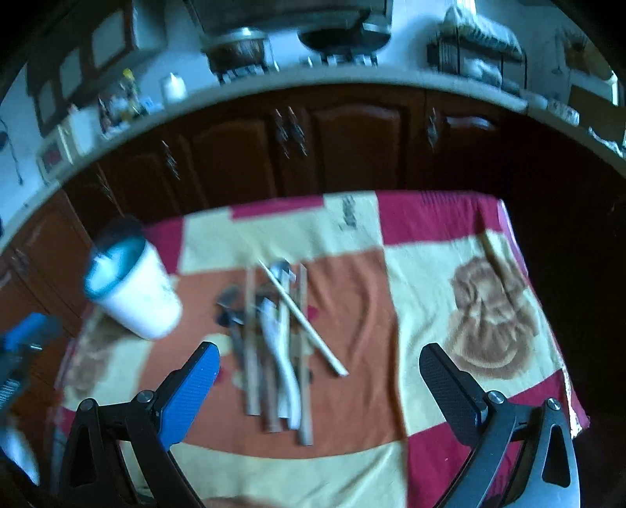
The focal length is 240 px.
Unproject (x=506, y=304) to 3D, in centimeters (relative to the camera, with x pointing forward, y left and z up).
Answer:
(25.8, -26.7, -3.8)

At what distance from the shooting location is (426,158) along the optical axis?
2.061 feet

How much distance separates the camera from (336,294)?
31.5cm

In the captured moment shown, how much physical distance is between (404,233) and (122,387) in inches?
18.97

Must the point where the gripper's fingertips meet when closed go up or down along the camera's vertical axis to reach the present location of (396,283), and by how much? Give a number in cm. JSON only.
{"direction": "up", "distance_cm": 2.9}

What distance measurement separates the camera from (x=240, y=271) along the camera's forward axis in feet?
1.180

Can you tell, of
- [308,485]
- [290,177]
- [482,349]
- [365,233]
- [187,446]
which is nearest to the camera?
[308,485]

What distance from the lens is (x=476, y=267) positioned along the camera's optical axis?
1.019 feet

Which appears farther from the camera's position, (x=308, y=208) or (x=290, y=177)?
(x=290, y=177)

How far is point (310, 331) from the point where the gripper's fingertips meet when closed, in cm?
14.7

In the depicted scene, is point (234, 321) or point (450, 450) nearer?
point (450, 450)

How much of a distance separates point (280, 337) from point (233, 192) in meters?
0.663

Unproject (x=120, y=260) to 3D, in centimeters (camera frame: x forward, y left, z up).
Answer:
(27.4, 29.1, 2.6)

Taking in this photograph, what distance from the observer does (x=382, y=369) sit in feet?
0.781

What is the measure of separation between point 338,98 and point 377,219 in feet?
1.415

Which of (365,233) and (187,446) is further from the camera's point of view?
(365,233)

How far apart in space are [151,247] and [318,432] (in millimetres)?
288

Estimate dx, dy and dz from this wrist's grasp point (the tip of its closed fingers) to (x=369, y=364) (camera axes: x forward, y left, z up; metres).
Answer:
(0.115, -0.058, -0.057)

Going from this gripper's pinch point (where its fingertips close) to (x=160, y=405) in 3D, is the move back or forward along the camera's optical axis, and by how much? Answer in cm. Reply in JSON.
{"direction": "back", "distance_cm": 6.8}

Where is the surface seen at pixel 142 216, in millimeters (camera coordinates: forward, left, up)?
(813, 734, 260)

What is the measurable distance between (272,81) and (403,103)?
36.2 cm

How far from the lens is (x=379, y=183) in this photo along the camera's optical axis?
0.712 metres

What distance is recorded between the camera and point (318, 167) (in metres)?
0.684

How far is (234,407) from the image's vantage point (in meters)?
0.224

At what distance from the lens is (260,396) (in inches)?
9.02

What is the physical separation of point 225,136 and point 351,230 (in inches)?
21.40

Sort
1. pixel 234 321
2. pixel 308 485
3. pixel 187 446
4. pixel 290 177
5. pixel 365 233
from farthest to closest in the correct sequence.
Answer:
pixel 290 177 → pixel 365 233 → pixel 234 321 → pixel 187 446 → pixel 308 485
